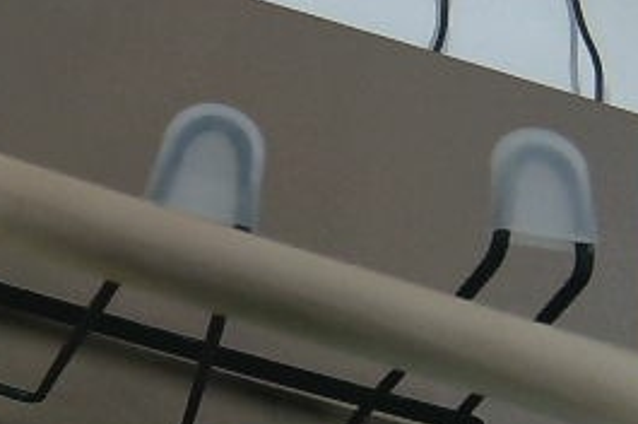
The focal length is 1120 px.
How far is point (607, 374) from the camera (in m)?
0.17
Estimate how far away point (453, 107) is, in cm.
42.7
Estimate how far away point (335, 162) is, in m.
0.41
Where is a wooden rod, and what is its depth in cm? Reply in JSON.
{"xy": [116, 208], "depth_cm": 17.3}
